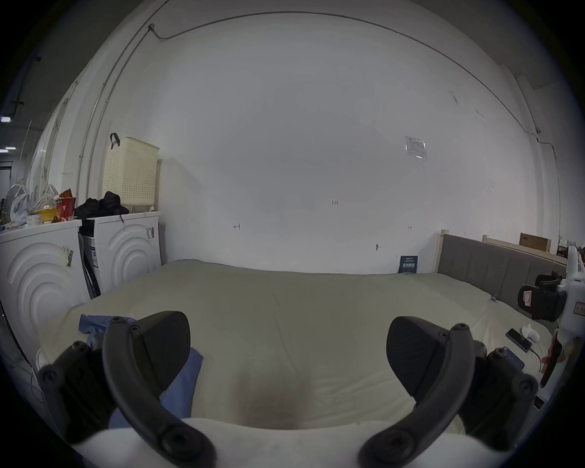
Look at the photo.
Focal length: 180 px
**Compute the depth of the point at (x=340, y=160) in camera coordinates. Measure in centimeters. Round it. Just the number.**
109

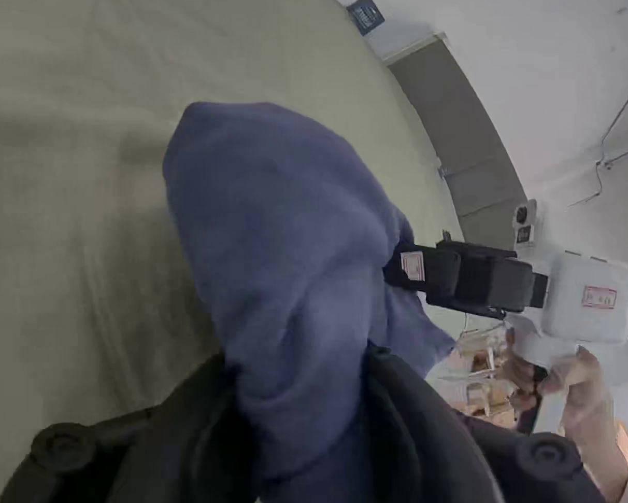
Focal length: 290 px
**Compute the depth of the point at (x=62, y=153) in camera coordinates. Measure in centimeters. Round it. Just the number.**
7

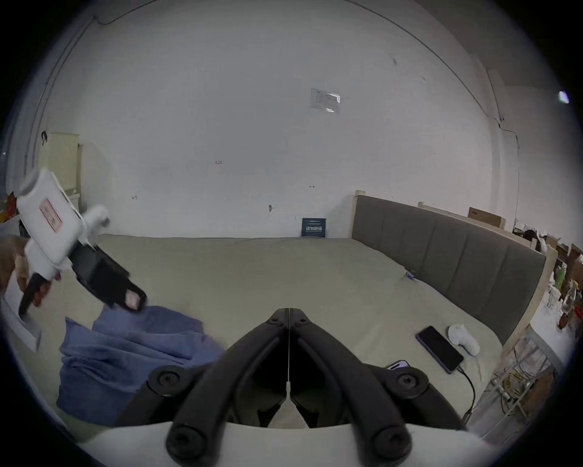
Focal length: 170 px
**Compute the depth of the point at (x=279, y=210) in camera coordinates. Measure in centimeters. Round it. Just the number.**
112

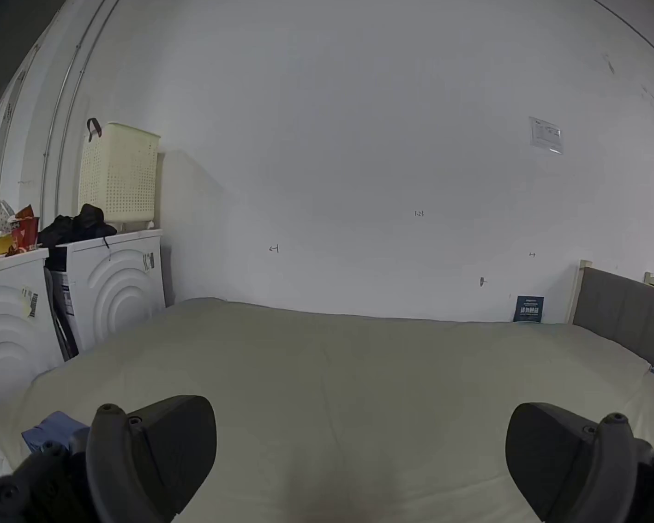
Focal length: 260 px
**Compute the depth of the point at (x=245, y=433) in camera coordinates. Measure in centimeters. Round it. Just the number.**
42

